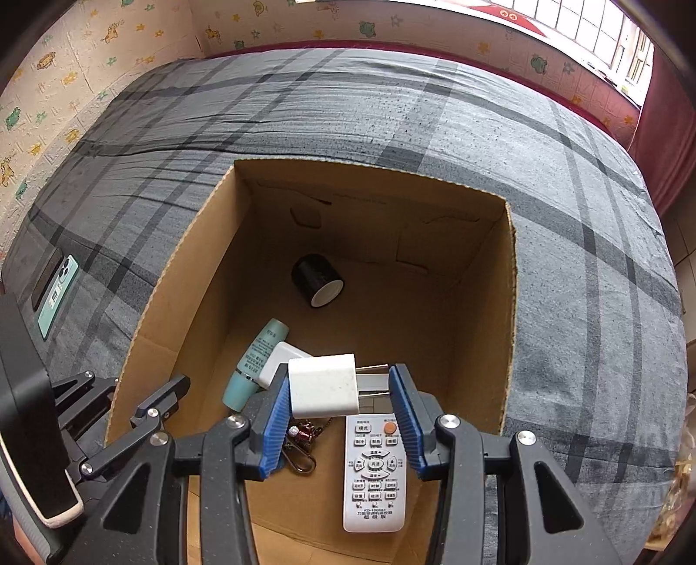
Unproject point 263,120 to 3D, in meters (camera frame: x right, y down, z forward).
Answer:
(-0.150, -0.344, 0.407)

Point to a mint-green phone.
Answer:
(57, 296)

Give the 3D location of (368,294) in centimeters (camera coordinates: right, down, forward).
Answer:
(2.4, -0.6, 25.0)

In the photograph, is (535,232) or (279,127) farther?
(279,127)

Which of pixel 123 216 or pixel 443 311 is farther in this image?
pixel 123 216

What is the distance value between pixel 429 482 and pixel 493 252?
0.180m

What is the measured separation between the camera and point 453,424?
2.85 inches

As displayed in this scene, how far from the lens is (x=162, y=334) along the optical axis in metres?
0.151

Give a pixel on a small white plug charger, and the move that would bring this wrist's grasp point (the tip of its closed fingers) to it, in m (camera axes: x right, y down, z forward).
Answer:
[324, 385], offset (-0.009, -0.001, -0.021)

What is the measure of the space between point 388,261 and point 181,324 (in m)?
0.190

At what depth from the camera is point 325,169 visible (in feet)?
0.585

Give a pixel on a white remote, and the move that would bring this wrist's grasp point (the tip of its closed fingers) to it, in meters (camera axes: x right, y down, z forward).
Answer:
[376,470], offset (0.024, 0.089, 0.041)

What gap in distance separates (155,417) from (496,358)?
0.671 feet

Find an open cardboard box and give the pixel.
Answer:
(479, 304)

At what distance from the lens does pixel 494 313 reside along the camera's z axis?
5.78 inches

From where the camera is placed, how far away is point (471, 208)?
167 mm

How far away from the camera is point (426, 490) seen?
16.5 centimetres

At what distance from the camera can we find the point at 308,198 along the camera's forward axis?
0.688 ft

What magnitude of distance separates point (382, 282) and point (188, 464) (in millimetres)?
222

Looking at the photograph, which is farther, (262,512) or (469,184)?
(469,184)

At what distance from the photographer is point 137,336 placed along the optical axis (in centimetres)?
13.2
